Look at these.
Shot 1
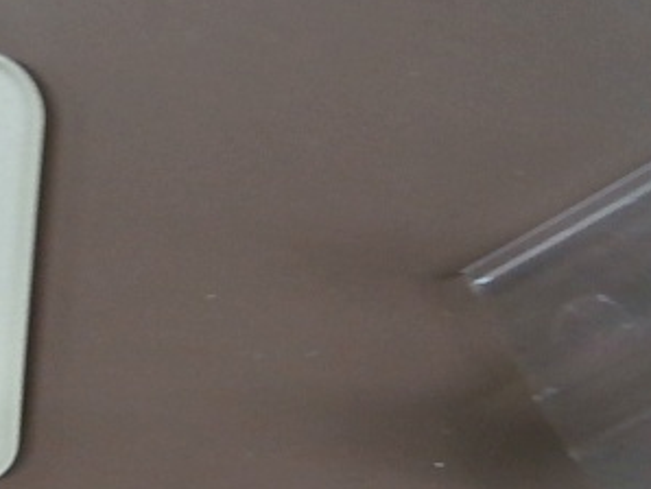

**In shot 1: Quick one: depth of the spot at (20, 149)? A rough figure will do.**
About 47 cm.

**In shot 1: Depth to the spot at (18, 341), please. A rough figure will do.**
The depth is 49 cm.

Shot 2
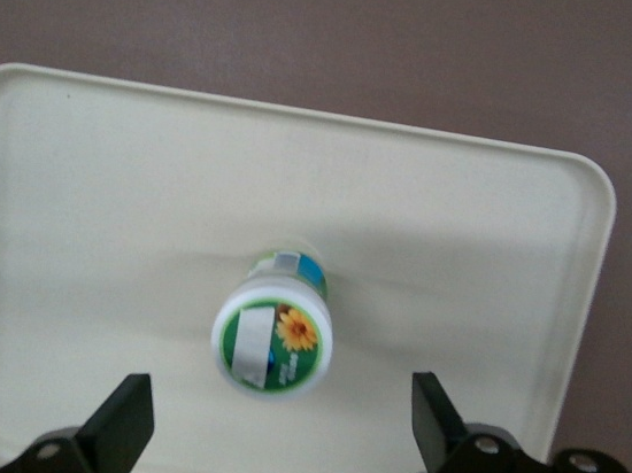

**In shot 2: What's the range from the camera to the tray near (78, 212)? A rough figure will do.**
27 cm.

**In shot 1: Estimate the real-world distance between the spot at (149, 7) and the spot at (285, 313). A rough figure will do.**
Just about 19 cm.

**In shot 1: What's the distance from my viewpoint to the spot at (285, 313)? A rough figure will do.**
Approximately 50 cm.

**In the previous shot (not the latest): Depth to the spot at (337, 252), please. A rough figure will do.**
Depth: 49 cm.

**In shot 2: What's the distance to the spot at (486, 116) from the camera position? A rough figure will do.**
Roughly 26 cm from the viewpoint.

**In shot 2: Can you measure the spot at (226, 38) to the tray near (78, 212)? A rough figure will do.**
14 cm or so.

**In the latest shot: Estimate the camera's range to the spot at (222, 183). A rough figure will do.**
Its depth is about 27 cm.

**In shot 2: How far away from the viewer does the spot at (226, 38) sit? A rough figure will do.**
The spot at (226, 38) sits about 25 cm away.

